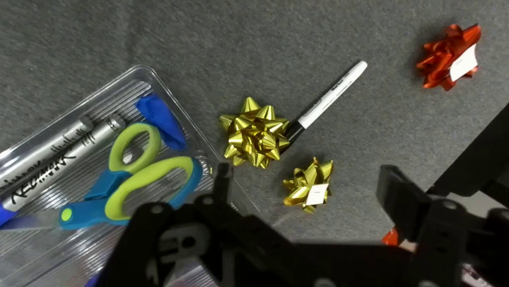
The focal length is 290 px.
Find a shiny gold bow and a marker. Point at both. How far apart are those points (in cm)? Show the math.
Shiny gold bow: pixel (255, 128), depth ≈ 26.4 cm
Marker: pixel (299, 126), depth ≈ 29.3 cm
Difference in the image plane ≈ 4.5 cm
Depth difference = 29.3 - 26.4 = 2.9 cm
Total distance = √(difference in the image plane² + depth difference²) = √(4.5² + 2.9²) = 5.4 cm
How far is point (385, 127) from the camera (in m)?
0.336
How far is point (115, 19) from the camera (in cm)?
21.7
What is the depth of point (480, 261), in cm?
11.3
